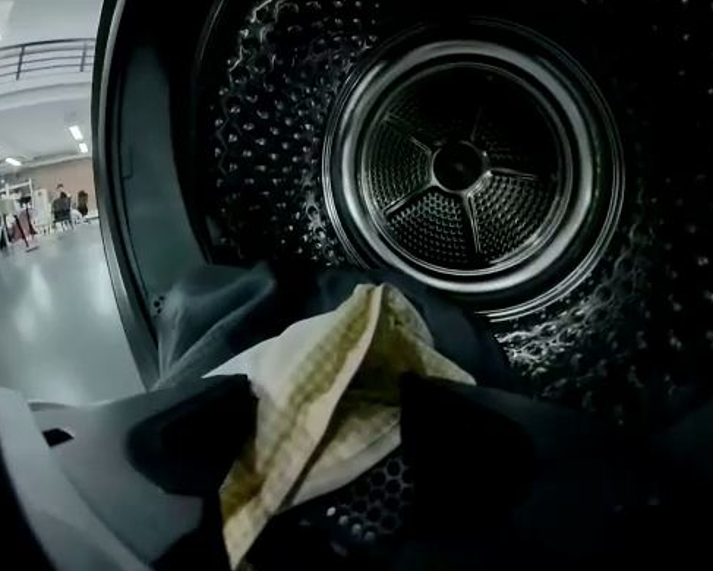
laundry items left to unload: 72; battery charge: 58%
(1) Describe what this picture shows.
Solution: A wrist camera looks into a dark metal drum, like that of a washing machine or dryer, with a pale cloth and some dark fabric near the gripper and a bright room visible at the left.
(2) Is distance camera to the drum at x=461, y=167 smaller than 70 cm? Reply YES or NO.
Solution: YES.
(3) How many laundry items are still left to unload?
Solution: There are 72 laundry items left to unload.
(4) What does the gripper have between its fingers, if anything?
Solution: It has a cream and yellowish checked cloth between its dark fingers.
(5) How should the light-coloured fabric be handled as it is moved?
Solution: Keep a firm but gentle pinch on it and move it slowly so it doesn't snag on the machine's opening or the other fabric.
